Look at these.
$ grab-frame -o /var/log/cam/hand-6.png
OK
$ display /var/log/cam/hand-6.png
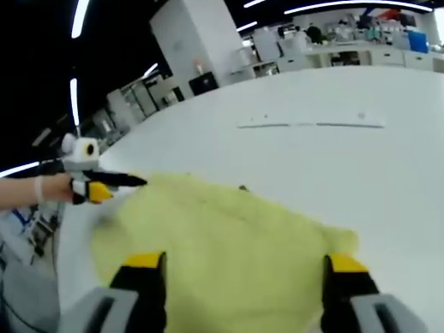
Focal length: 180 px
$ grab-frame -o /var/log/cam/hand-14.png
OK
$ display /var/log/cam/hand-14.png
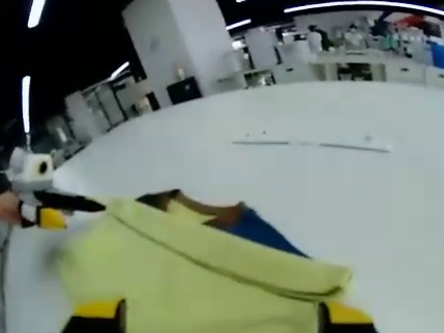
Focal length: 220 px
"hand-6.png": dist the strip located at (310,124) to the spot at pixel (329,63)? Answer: approx 14.5 feet
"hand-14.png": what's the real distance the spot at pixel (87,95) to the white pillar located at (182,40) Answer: Straight line: 14.0 feet.
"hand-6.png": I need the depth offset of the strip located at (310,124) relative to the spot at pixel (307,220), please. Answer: I'd say 0.5 feet.
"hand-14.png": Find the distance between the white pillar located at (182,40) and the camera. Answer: Maybe 7.9 feet.
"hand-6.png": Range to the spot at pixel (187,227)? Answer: The camera is 0.7 feet from the spot at pixel (187,227).
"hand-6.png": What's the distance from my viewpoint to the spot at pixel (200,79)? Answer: 8.0 feet, roughly.
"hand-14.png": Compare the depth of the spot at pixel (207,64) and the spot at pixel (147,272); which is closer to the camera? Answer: Closer: the spot at pixel (147,272)
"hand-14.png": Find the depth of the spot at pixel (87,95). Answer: That's 16.7 feet.
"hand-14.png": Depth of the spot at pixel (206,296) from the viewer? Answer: It's 0.5 feet away.
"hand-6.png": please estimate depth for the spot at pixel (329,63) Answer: That's 10.5 feet.
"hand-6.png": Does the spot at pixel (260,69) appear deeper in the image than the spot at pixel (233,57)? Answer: yep
